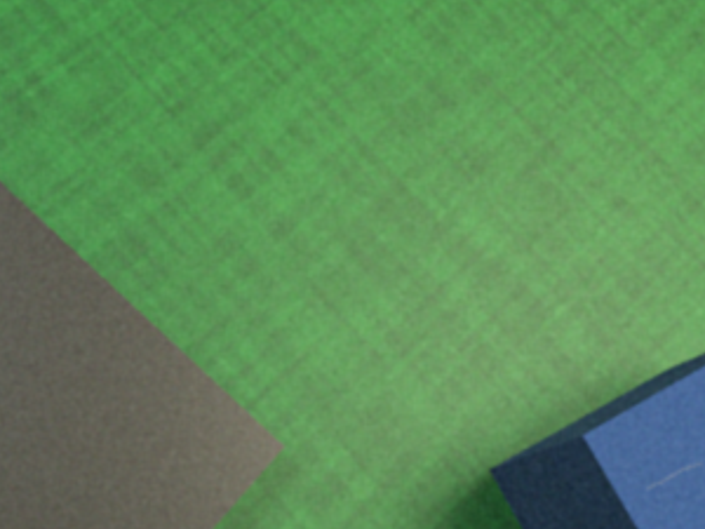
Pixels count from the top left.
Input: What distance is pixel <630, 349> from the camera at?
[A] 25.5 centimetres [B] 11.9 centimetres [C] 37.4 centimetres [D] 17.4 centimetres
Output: D
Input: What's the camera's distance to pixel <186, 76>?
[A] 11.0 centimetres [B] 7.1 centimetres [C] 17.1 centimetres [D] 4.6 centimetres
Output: C
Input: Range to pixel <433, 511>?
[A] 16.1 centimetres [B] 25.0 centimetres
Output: A
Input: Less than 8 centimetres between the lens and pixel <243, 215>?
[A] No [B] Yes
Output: A
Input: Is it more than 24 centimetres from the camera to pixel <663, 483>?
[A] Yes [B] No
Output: B
